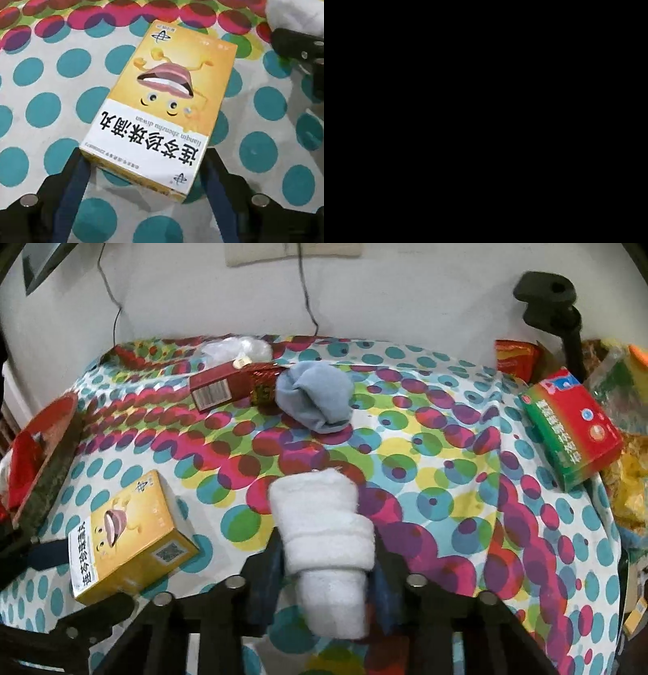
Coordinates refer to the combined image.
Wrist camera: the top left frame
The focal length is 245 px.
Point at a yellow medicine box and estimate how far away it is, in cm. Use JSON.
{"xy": [158, 109], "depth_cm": 10.9}
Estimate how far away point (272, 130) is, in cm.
13.0
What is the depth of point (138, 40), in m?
0.17
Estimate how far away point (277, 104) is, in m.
0.14
